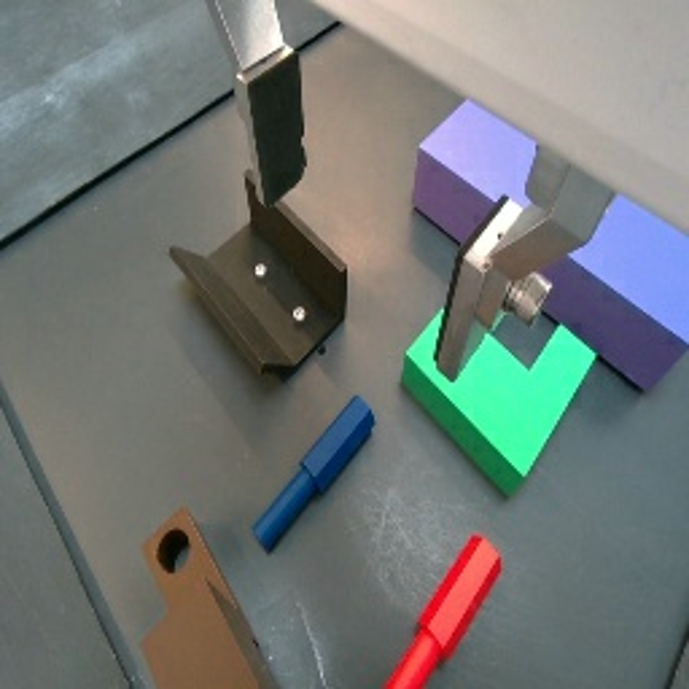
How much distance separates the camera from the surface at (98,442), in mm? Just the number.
308
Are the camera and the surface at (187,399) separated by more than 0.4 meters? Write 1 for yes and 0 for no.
0
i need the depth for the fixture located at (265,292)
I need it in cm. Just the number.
35.9
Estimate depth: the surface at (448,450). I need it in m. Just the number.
0.305
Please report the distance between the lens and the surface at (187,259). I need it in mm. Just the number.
340
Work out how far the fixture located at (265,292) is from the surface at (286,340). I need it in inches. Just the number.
1.7
